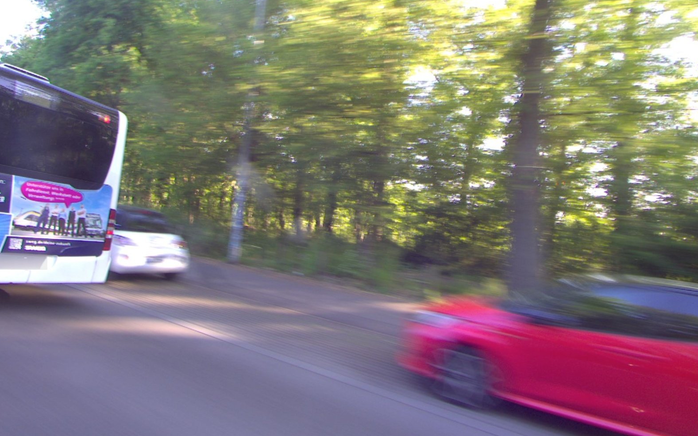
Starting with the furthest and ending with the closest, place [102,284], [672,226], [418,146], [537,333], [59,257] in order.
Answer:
[418,146], [672,226], [102,284], [59,257], [537,333]

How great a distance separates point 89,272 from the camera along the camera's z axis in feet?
17.9

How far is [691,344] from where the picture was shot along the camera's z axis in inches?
137

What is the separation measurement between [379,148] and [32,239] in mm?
8102

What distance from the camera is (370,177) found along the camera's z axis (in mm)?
11906

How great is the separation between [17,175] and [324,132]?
8290mm

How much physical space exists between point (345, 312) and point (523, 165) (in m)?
4.43

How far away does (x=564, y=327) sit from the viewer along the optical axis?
3982 millimetres

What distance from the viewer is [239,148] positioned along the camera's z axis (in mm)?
15705

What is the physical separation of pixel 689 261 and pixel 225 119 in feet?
36.2

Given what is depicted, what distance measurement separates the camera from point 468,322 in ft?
14.5

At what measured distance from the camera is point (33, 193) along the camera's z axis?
16.1ft

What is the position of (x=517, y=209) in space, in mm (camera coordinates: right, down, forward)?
(3502, -165, 9059)

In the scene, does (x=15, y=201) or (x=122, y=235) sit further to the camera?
(x=122, y=235)

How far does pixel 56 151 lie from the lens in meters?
5.03

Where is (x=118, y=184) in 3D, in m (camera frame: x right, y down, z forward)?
(-3.00, -0.42, 5.72)

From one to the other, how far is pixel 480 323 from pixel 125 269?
4.64m

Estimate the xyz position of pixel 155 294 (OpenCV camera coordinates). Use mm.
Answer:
(-3542, 1349, 7970)

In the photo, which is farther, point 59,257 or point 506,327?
point 59,257

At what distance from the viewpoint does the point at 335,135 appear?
1080cm

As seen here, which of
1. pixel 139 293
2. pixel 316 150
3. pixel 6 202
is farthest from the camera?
pixel 316 150

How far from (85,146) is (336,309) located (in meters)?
4.92

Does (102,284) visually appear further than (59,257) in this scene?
Yes
